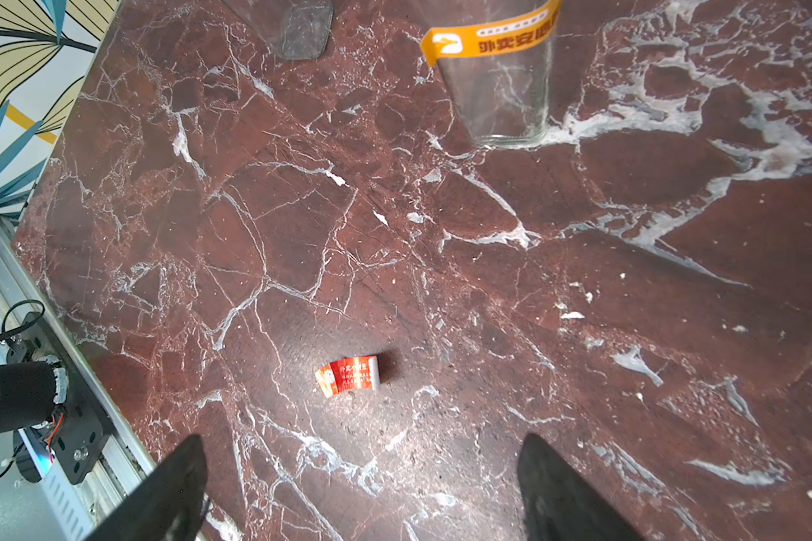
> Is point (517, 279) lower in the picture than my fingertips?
No.
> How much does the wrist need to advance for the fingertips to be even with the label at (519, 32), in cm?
Around 10.8 cm forward.
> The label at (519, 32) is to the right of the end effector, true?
Yes.
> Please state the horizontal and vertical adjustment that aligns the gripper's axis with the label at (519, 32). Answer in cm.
Go 6.3 cm right and 8.9 cm up.
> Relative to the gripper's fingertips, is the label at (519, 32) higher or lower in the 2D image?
The label at (519, 32) is higher in the 2D image.
